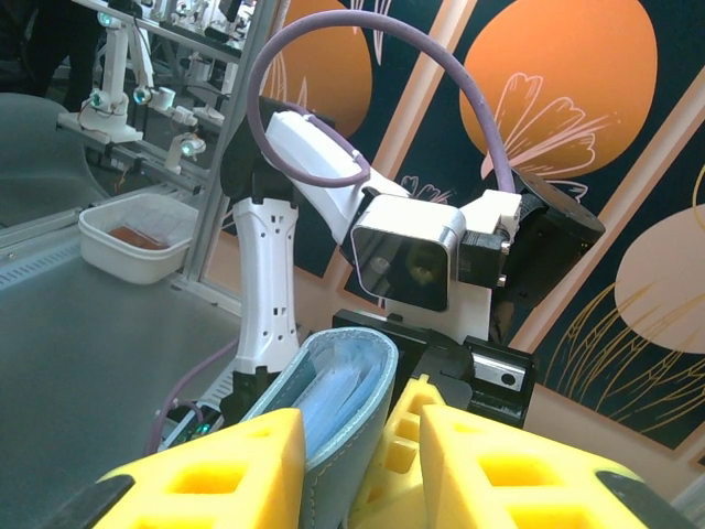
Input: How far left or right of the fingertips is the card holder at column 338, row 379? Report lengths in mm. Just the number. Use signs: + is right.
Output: -6
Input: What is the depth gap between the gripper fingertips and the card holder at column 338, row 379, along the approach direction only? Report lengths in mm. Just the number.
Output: 29
